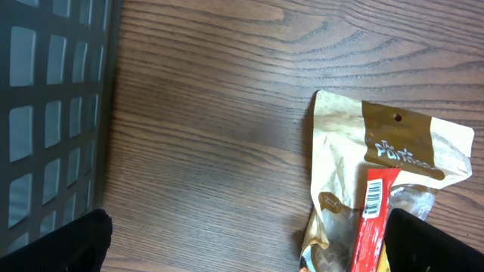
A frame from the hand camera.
1. Suppose the image is rotated 180 degrees. Which of the white barcode at column 373, row 188 or the tan snack pouch at column 370, row 135 would end up nearer the bottom edge?
the tan snack pouch
2. Which half, top or bottom, does the tan snack pouch at column 370, row 135 occupy after the frame is given a three-quarter turn anticlockwise?
bottom
3. Suppose the picture is rotated 270 degrees counterclockwise. Is the white barcode at column 373, row 188 then in the bottom or top half?
bottom
